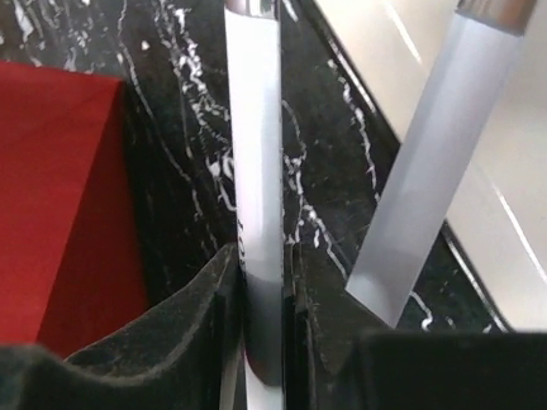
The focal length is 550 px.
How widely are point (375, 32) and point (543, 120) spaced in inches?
2.47

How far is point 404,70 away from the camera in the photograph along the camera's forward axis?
0.614ft

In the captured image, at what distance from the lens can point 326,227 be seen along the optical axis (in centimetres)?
26.4

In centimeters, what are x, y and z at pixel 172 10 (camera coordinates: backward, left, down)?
(-26.1, 4.8, -9.3)

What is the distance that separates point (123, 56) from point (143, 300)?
0.181 meters

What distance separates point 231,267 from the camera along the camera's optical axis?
12.2 cm

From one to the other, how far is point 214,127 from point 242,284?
0.565 feet

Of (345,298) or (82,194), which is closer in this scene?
(345,298)

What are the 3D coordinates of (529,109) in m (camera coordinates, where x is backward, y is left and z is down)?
(-0.171, -0.082, -0.030)

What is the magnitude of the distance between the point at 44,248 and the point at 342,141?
0.143 meters

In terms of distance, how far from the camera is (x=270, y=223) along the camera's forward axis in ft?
0.381

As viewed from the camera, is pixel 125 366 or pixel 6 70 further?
pixel 6 70

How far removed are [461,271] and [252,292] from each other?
13.1cm

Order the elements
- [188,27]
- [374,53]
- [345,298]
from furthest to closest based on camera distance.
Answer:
1. [188,27]
2. [374,53]
3. [345,298]

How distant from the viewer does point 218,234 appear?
1.079 feet

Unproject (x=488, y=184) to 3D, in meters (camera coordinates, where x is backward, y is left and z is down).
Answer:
(-0.190, -0.076, -0.007)

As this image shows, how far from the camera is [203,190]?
1.036ft

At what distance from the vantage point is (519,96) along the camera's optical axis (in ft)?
0.560

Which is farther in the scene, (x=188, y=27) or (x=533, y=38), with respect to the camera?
(x=188, y=27)

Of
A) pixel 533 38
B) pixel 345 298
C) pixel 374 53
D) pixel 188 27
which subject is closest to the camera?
pixel 345 298

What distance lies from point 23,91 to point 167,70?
0.080 meters

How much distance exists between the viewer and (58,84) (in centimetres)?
30.0

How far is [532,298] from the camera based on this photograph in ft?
0.644
